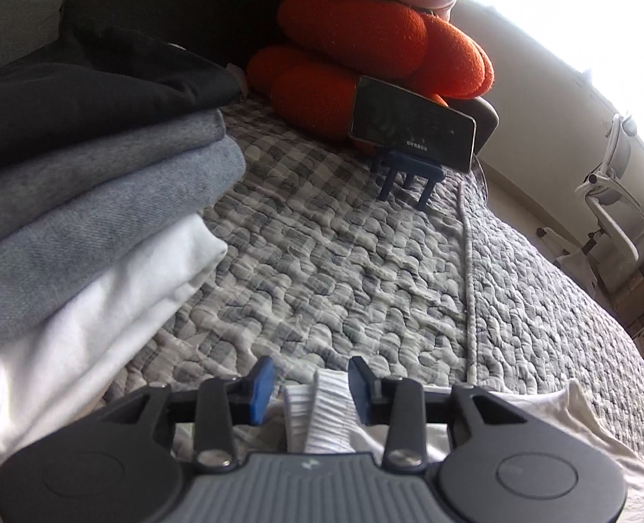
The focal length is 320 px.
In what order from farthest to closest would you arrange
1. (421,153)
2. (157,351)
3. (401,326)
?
(421,153)
(401,326)
(157,351)

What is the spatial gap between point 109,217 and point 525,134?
238.5 centimetres

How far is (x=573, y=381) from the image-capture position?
0.728ft

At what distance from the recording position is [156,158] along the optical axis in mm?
128

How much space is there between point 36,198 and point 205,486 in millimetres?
103

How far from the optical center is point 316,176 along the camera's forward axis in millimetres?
339

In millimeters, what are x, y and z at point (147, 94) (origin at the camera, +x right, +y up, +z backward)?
(-66, 66, -101)

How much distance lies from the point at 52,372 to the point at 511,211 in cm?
222.7

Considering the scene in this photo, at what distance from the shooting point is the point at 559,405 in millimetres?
207

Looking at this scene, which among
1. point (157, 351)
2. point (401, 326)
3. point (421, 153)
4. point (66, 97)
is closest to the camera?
point (66, 97)

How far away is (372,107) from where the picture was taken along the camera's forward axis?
1.063 ft

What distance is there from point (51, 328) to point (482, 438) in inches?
5.67

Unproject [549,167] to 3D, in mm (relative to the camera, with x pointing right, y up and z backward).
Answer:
(1606, 699, -1810)

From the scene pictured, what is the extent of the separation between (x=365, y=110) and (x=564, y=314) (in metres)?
0.36

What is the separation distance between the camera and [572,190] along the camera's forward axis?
180.3 centimetres

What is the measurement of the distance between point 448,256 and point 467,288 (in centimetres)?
4.7

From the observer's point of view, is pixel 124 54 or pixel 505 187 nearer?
pixel 124 54

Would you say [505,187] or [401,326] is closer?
[401,326]

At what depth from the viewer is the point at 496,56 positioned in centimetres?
156.2

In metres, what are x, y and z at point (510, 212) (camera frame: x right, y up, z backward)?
(1.206, 0.332, -1.813)

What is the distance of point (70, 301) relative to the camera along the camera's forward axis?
0.10 m

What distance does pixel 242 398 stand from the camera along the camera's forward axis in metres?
0.10

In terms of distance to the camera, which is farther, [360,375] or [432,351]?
[432,351]
